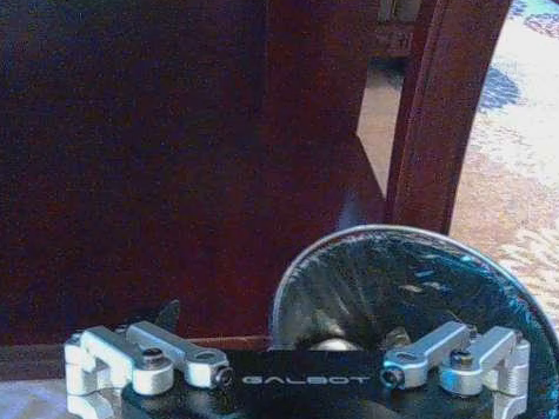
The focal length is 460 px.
Give me the range from the camera to point (313, 194). I need it in cm. Format: JSON
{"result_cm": 76.1}
Find the distance between point (207, 191) and the camera. I need it in cm. Format: JSON
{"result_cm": 75.2}
Determine whether point (547, 366) is positioned at a distance of less than 70cm from the camera. Format: JSON
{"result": true}
For my depth test, please say which of point (72, 265) and point (479, 68) is the farther object. Format: JSON
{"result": "point (72, 265)"}
Which has more distance from the camera: point (112, 285) or point (201, 111)? Format: JSON
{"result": "point (201, 111)"}
